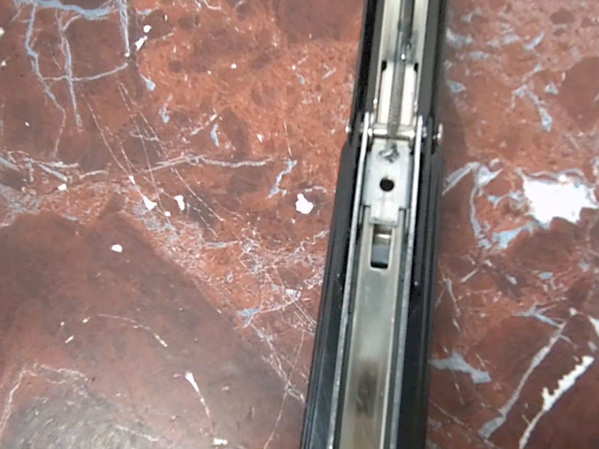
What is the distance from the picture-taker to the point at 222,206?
0.17m

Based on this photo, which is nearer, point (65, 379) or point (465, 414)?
point (465, 414)

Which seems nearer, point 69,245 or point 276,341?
point 276,341

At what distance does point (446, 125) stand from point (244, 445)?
0.11 meters

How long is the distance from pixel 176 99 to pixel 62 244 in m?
0.06

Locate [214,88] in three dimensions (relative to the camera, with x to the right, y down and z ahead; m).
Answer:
(-0.029, -0.044, 0.177)

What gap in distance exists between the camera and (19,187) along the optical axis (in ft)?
0.60

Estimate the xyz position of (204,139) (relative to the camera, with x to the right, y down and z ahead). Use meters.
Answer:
(-0.032, -0.027, 0.172)

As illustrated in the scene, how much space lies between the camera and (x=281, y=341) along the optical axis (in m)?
0.15

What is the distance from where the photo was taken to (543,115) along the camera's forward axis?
15.2 cm

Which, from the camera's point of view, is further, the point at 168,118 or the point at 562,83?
the point at 168,118

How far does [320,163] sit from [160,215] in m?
0.06

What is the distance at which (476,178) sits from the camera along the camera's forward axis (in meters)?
0.15

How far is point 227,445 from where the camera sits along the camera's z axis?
0.14 metres

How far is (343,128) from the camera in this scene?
0.16 meters

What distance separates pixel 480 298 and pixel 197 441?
95mm

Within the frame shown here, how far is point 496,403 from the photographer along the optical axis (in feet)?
0.43

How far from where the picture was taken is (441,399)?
0.445 feet

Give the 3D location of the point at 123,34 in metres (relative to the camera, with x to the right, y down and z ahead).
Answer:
(-0.064, -0.064, 0.190)

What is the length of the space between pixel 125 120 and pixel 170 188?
0.03 m

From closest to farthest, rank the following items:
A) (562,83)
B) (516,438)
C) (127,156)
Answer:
(516,438), (562,83), (127,156)

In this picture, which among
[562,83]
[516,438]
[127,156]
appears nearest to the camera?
[516,438]
